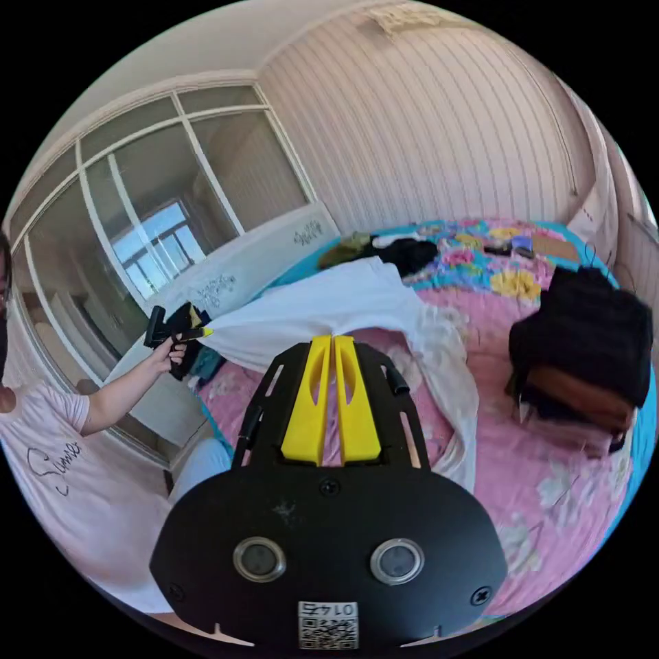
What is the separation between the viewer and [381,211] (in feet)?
6.199

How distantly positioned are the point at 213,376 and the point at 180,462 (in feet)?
5.242

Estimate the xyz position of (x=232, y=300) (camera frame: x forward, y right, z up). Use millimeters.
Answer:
(1617, -884, 344)

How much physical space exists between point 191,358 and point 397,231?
210.1 centimetres

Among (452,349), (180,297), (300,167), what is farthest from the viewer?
(300,167)

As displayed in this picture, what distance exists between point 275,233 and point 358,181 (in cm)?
112.9

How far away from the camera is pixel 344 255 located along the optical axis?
5.133 feet

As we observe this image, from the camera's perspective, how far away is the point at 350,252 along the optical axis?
5.067 feet

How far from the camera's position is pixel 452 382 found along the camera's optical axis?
475mm

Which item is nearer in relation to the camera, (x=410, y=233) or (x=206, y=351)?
(x=206, y=351)

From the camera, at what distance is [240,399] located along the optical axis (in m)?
0.806

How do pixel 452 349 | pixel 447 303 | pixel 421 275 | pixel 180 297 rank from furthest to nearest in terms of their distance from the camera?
pixel 180 297 > pixel 421 275 > pixel 447 303 > pixel 452 349

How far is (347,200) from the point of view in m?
2.018

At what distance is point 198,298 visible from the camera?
141.1cm

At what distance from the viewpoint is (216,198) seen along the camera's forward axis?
4.544ft

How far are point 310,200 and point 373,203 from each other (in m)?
0.876

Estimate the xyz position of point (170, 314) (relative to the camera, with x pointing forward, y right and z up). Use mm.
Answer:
(1262, -1305, 196)

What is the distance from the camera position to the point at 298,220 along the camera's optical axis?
1.967 metres

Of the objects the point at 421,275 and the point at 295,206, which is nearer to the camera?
the point at 421,275

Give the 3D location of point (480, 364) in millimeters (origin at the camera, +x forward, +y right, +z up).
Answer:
(468, 456, -81)

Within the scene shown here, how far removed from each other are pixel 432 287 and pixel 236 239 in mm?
1687

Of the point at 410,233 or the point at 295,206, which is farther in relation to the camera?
the point at 295,206

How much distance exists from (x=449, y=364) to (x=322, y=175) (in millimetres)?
2569
